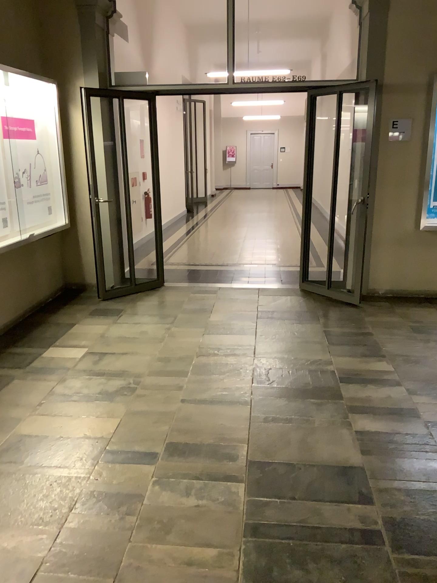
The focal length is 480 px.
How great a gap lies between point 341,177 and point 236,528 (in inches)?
142

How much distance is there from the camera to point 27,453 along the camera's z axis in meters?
2.54

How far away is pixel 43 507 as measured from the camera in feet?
7.05

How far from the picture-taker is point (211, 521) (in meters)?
2.06

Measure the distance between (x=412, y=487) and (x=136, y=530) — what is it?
4.15 ft

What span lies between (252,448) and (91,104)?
12.0 feet

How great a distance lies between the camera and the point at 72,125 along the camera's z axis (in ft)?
15.7

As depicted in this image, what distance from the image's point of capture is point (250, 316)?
4531 mm

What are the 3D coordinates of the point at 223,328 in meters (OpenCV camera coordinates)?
(0.05, 0.38, 4.27)

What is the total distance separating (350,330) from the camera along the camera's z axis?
13.9ft

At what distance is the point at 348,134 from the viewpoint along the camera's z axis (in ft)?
15.1

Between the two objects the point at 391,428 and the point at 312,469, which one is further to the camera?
the point at 391,428

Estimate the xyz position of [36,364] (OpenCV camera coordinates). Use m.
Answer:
(-1.36, 0.60, 3.63)

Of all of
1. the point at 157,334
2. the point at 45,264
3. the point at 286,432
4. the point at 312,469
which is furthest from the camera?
the point at 45,264

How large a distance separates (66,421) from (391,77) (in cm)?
436

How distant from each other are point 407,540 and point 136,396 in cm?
177

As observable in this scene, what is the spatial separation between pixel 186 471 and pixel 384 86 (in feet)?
13.9

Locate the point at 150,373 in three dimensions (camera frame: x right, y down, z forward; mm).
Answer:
(-480, 630, 3451)

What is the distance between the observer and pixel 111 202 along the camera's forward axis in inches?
196

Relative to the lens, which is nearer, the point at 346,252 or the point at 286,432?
the point at 286,432

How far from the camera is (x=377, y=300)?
499 cm

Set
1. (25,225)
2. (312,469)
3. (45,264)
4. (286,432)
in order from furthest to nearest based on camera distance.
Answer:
(45,264) → (25,225) → (286,432) → (312,469)
